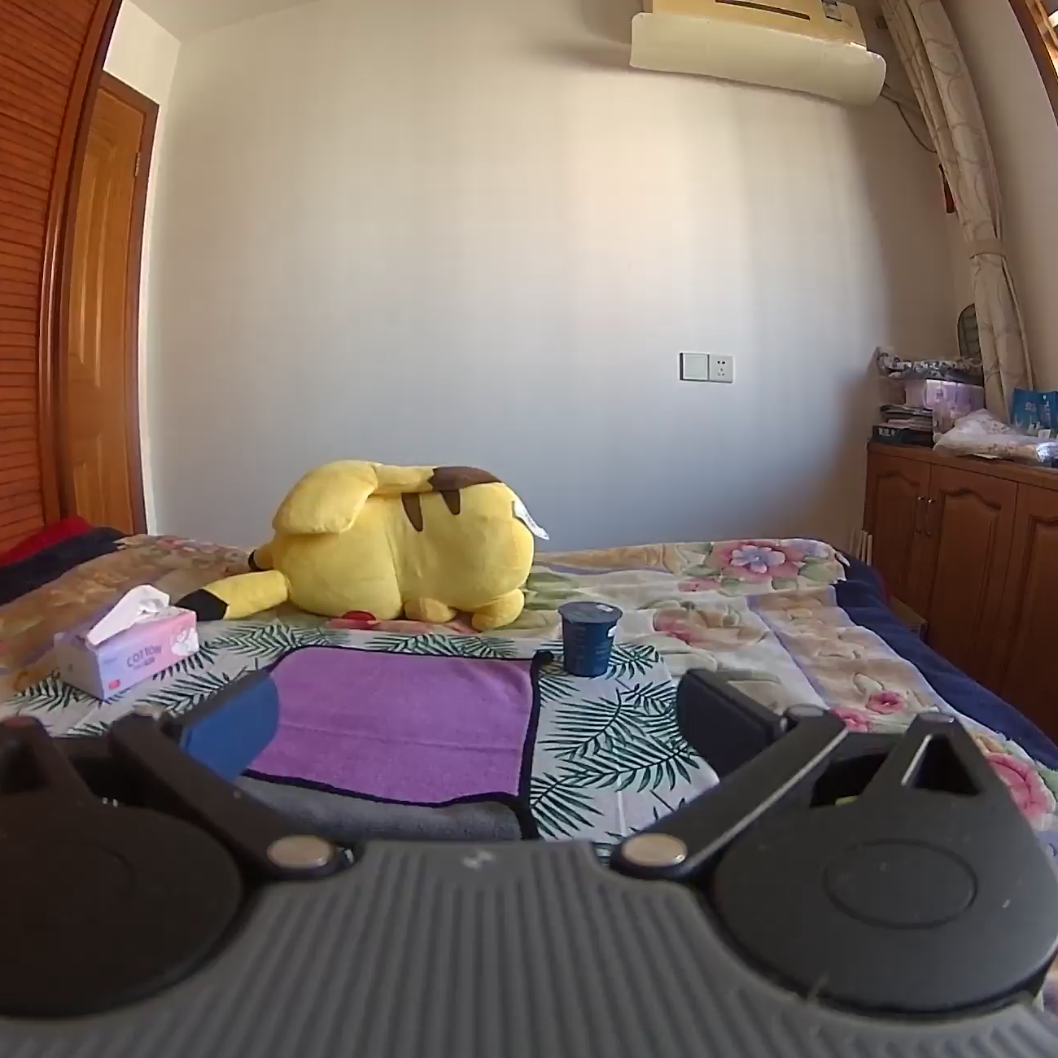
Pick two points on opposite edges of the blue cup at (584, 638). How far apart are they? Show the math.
Actual span ≈ 5.5 cm
Opposite edges: (561, 635), (613, 643)
Apparent span = √((613 − 561)² + (643 − 635)²) = 53 px
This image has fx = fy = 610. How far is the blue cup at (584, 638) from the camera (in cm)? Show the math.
Depth = focal length × actual span / apparent span = 610 × 5.5 / 53 = 63.3 cm
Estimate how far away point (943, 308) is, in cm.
150.7
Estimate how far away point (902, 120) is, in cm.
137.1
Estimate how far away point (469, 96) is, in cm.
158.3
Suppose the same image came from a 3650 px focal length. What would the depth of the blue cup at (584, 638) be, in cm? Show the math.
Depth = focal length × actual span / apparent span = 3650 × 5.5 / 53 = 378.8 cm
